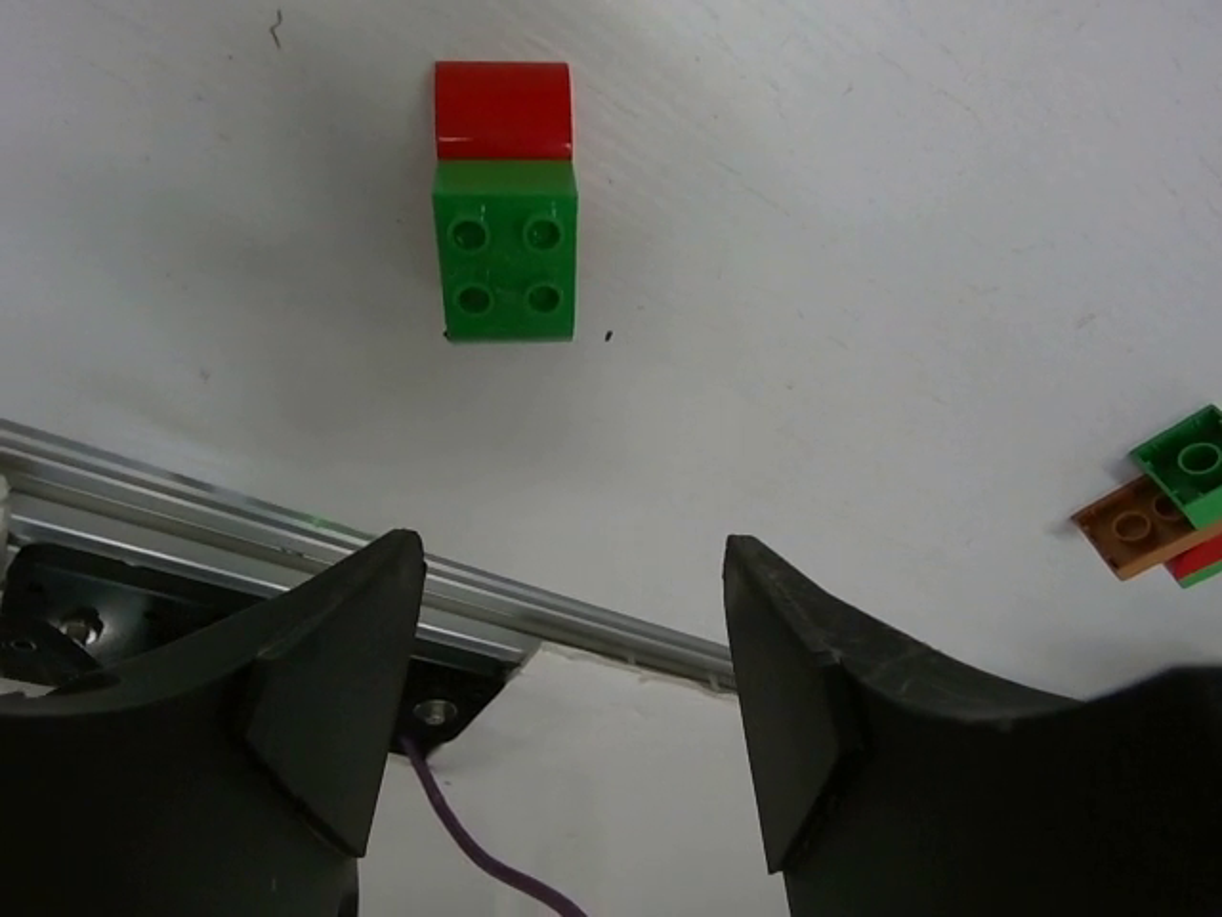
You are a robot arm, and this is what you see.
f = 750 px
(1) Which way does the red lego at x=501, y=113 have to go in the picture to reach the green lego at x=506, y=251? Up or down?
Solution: down
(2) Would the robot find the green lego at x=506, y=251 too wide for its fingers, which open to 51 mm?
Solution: no
